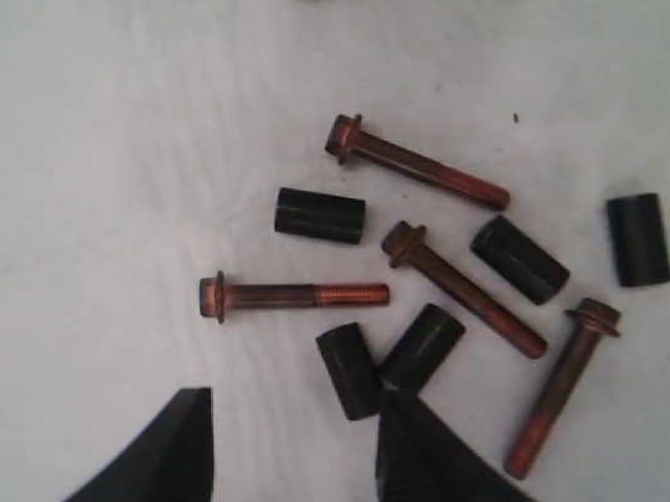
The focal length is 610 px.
The lone sleeve has a depth from the camera of 24.0 centimeters.
The true length of the lone sleeve, not its pixel size, is 3.6 centimeters.
